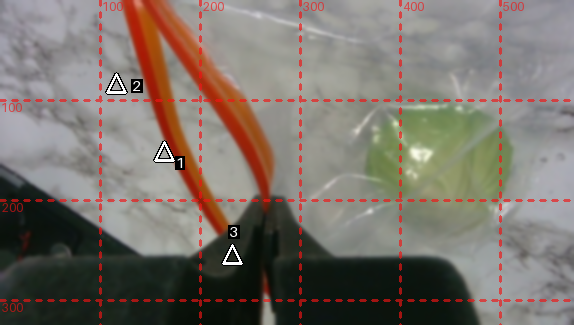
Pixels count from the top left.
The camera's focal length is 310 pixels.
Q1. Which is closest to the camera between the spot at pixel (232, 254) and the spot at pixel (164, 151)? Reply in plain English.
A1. Between the spot at pixel (232, 254) and the spot at pixel (164, 151), the lens is nearest to the spot at pixel (232, 254).

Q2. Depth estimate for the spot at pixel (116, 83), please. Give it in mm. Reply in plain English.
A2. In this image, the depth of the spot at pixel (116, 83) is roughly 349 mm.

